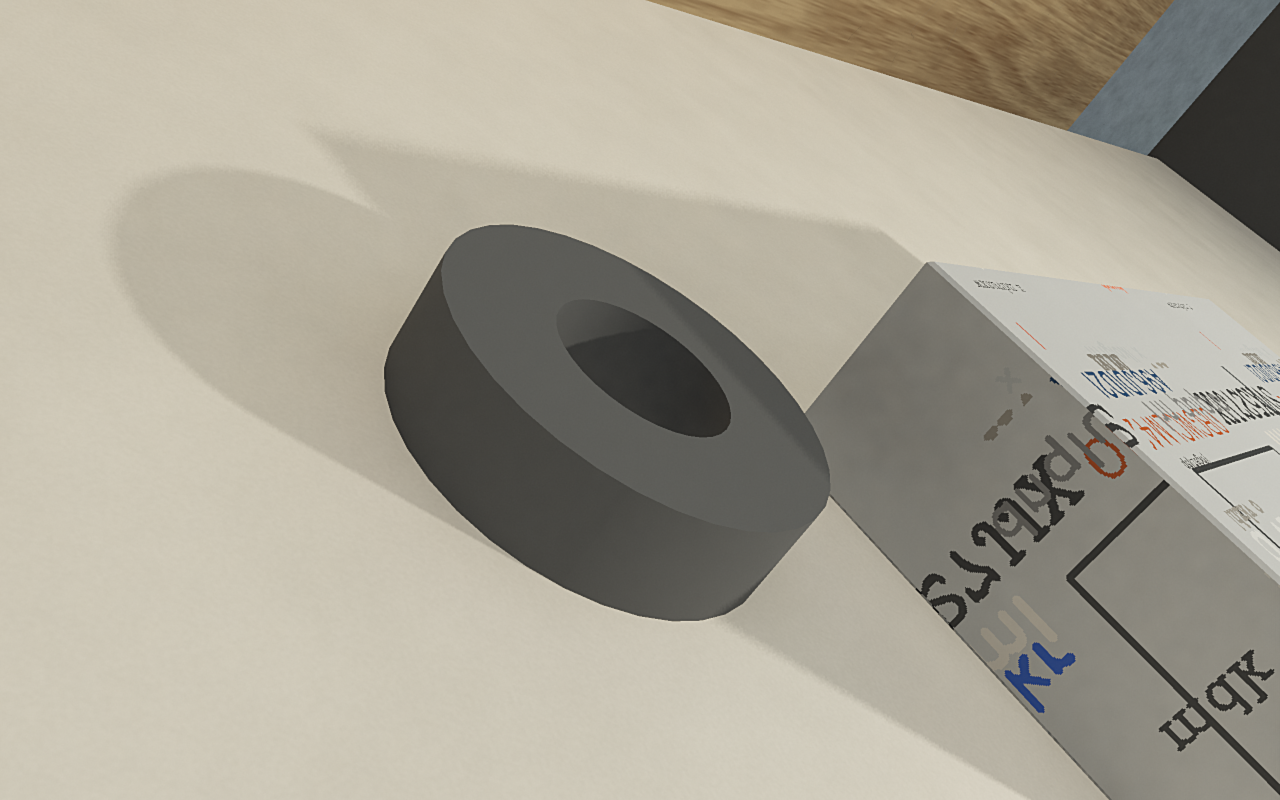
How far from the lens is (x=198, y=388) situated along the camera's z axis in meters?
0.16

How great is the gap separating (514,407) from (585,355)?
0.05 metres

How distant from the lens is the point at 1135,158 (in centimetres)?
125.5

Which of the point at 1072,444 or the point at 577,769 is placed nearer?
the point at 577,769

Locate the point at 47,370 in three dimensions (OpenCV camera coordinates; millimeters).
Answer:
(-70, -4, 145)

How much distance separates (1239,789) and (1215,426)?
0.265 ft

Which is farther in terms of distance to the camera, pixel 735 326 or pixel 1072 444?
pixel 735 326

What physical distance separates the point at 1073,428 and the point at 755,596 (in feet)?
0.20

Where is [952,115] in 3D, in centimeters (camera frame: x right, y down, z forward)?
(19.0, -17.3, 74.6)

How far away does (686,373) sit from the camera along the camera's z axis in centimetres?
20.5

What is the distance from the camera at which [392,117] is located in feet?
0.86

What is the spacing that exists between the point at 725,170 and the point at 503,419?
0.23 metres

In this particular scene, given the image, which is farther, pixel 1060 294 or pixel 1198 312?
pixel 1198 312

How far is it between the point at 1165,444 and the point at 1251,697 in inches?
1.76

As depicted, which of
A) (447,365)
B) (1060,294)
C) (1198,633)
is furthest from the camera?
(1060,294)

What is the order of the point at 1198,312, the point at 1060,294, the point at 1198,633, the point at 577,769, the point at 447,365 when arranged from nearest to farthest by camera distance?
the point at 577,769, the point at 447,365, the point at 1198,633, the point at 1060,294, the point at 1198,312

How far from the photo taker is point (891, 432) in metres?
0.23

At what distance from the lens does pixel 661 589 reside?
0.559 feet

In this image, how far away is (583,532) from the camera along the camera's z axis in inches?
6.45

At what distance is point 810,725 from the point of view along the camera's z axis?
0.576 feet

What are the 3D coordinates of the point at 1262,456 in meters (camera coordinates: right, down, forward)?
(0.127, 0.012, 0.251)

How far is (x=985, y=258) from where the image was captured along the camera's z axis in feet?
1.59

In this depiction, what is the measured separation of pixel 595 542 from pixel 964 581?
0.284ft
